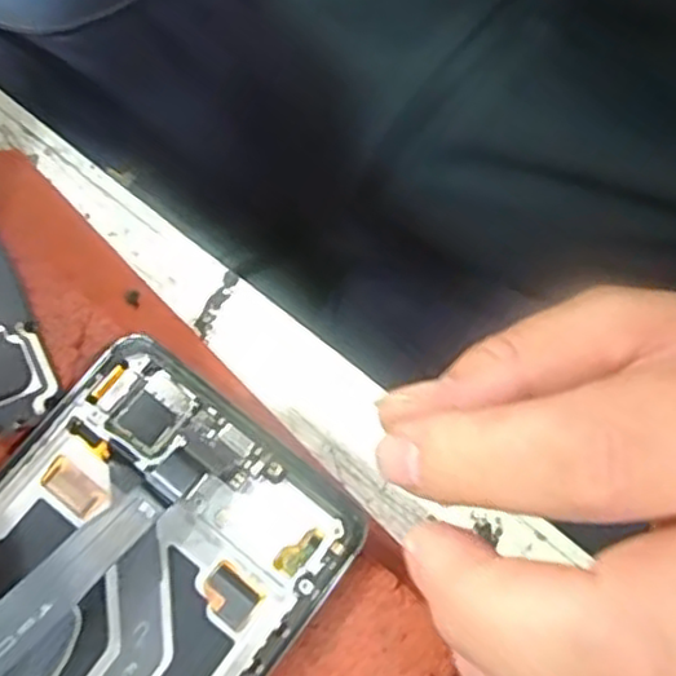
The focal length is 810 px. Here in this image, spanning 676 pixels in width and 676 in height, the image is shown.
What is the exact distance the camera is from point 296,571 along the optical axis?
0.624 feet

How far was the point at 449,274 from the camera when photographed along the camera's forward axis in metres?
0.379

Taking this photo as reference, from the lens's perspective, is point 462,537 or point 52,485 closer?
point 462,537

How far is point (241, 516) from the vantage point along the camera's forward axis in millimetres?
195

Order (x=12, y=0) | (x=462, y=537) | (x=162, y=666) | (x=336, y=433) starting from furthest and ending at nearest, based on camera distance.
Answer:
(x=12, y=0)
(x=336, y=433)
(x=162, y=666)
(x=462, y=537)

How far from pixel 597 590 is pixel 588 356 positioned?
6.4 cm

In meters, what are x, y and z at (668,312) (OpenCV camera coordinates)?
(0.076, -0.006, 0.186)

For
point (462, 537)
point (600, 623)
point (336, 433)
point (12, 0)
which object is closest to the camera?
point (600, 623)

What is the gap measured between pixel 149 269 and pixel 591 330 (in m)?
0.130

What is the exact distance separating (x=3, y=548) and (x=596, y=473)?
13.1 cm

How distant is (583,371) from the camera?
7.26 inches

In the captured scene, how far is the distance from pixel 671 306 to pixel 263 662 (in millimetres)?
121

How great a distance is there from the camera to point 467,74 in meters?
0.279

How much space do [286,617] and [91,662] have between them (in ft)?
0.142

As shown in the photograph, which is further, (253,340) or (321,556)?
(253,340)

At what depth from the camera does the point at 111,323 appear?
20.7cm

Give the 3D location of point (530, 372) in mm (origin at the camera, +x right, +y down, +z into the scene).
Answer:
(43, 7, 181)

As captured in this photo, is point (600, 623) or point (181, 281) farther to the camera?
point (181, 281)

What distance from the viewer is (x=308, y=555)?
0.629ft

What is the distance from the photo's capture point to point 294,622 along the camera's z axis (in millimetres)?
186

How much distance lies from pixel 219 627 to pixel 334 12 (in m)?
0.218

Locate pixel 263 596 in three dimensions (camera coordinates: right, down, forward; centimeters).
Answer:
(-1.7, 5.8, 18.9)

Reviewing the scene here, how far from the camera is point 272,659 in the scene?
0.603ft
